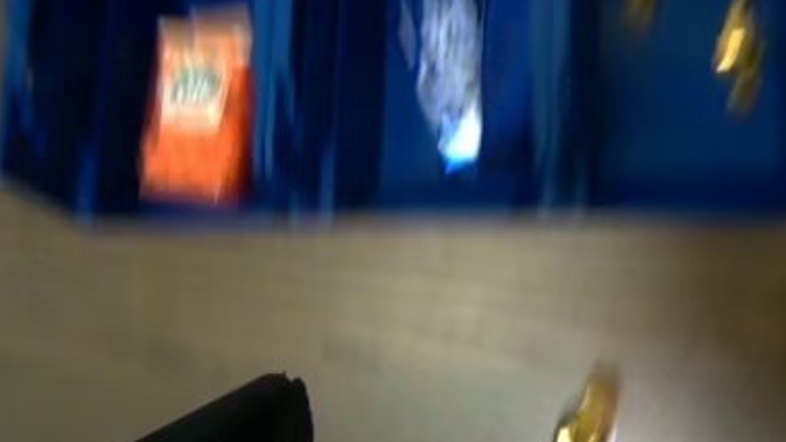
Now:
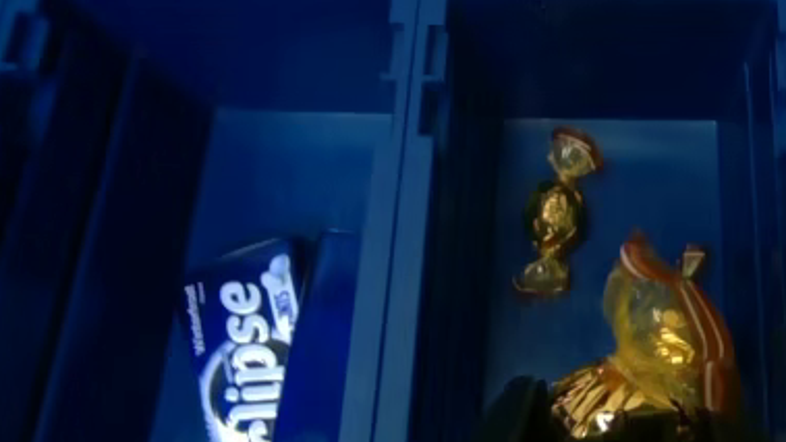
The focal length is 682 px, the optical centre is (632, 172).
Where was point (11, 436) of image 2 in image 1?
[322, 93]
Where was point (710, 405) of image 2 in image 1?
on the gripper
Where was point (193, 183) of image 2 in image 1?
out of view
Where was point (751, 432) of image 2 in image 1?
on the gripper
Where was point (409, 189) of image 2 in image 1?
out of view
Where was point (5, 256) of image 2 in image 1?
out of view
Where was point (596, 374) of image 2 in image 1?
on the gripper
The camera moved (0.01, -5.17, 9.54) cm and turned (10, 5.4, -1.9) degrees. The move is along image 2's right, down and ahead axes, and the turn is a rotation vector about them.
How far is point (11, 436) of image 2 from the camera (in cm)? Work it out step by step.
In image 1: (322, 93)
Lens distortion: small
Corrected for the turn = (322, 93) rotated by (-10, -5.4, 1.9) degrees = (244, 200)
Shift in y = 200 - 436 = -236 px
Pixels from centre = 200 - 172 = 28 px
Depth = (focal length * move down - pixels from centre * move ahead) / shift = (682 * (-5.17) - 28 * 9.54) / (-236) = (-3525.94 - 267.12) / (-236) = -3793.06 / (-236) = 16.1 cm
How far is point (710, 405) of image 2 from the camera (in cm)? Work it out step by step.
In image 1: it moves with the camera, so can't triangulate
Depth by eye ≈ 8.3 cm
